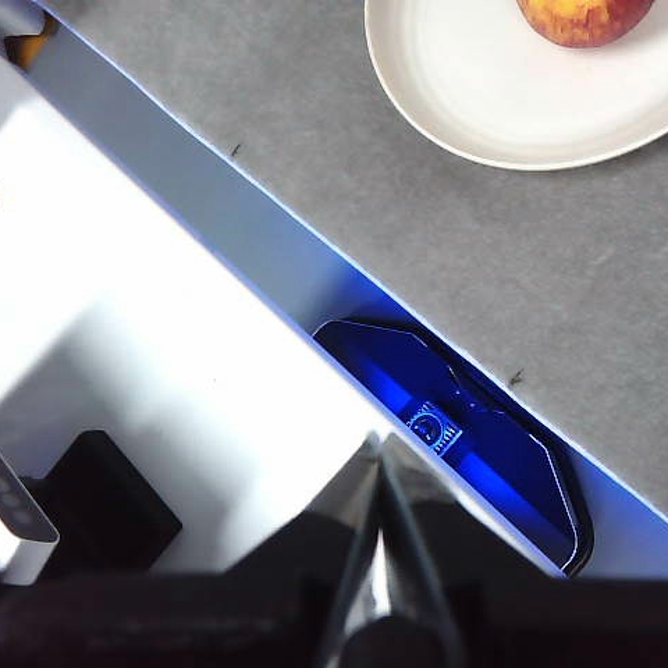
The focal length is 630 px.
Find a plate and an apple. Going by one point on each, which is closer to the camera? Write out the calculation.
Plate: at (505, 98), depth ≈ 33.2 cm
Apple: at (564, 21), depth ≈ 28.4 cm
Compare the depths: 28.4 < 33.2
Answer: apple
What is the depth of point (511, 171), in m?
0.330
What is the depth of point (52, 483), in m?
0.386
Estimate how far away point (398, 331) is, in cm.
101.1
